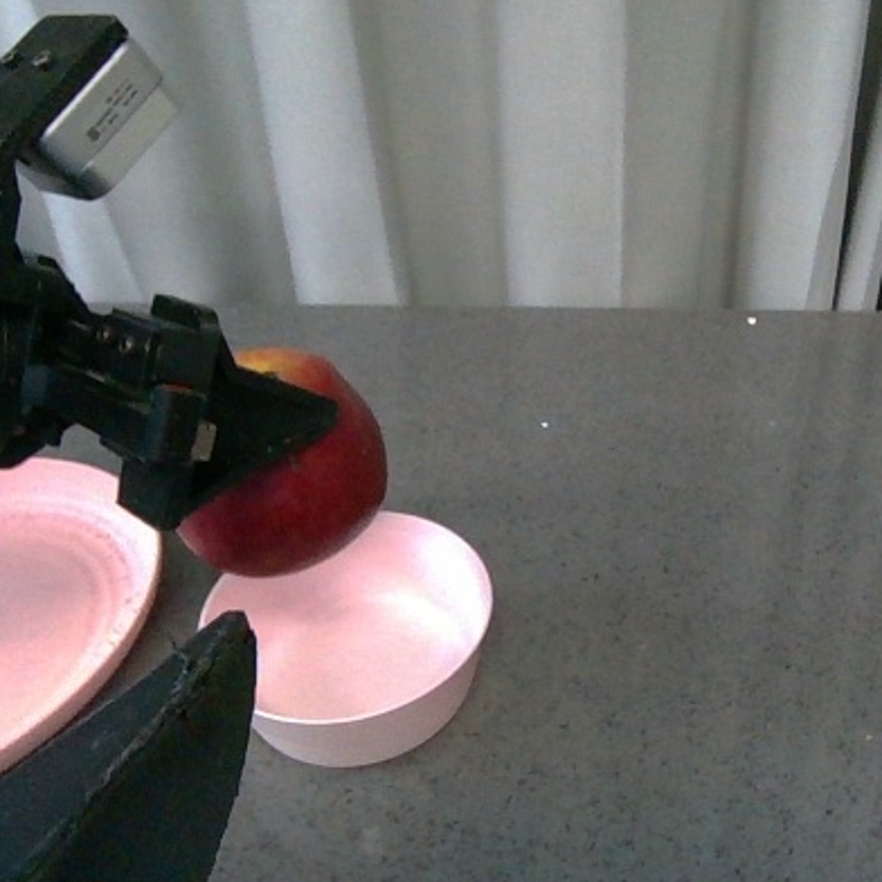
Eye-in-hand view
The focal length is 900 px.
**To center the bowl at [367, 637] on the gripper's axis, what sideways and vertical motion is required? In cm, please. No need to be exact.**
Left: 10 cm and down: 23 cm.

**How far is the apple at [298, 509] from the end effector fingertips? In cm, please. No need to be exact.**
Approx. 25 cm.

**How much approach distance remains between the fingertips and the bowl at [367, 637]? In cm, please. No need to be exact.**
Approx. 24 cm.

